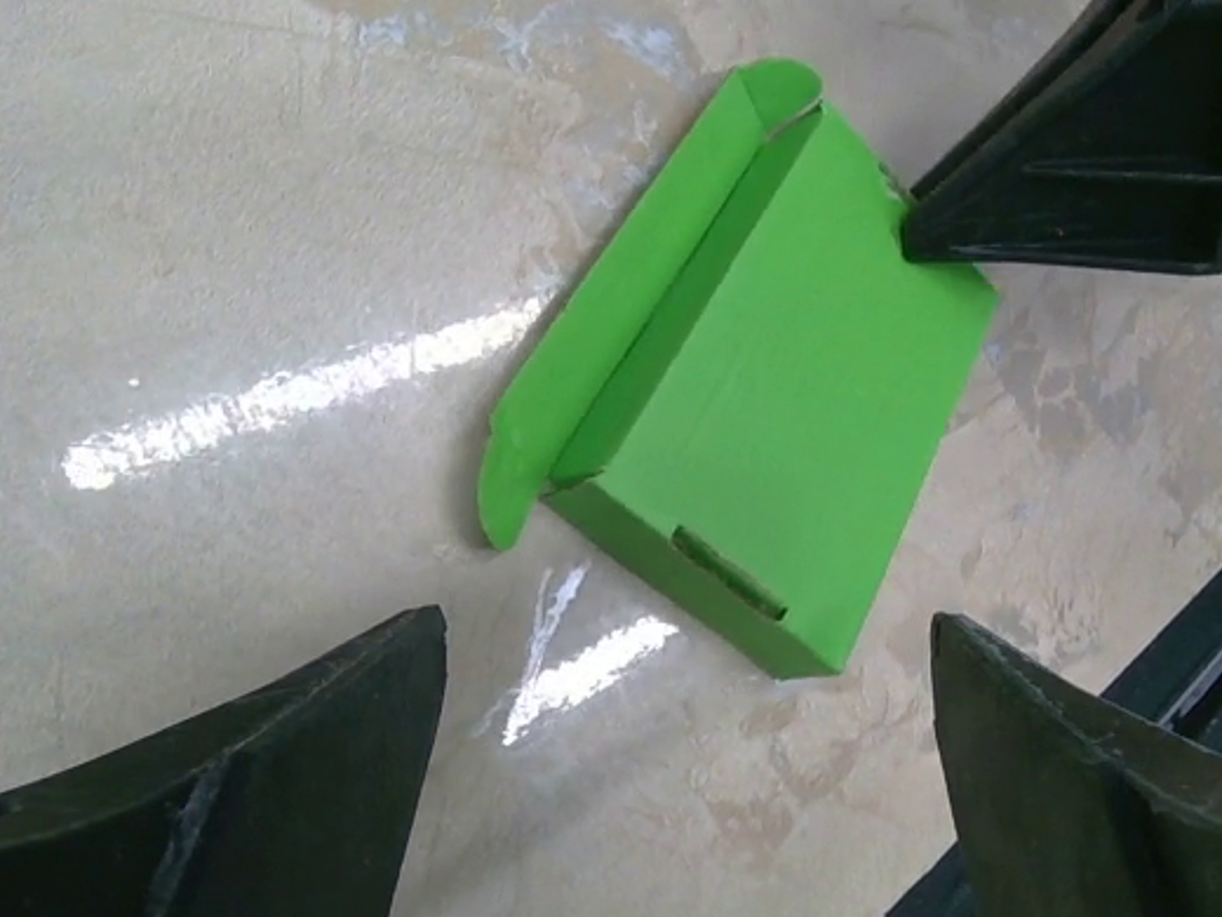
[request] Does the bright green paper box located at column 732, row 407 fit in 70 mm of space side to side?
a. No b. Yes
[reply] a.
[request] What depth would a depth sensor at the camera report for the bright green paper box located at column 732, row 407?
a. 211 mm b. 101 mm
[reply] a.
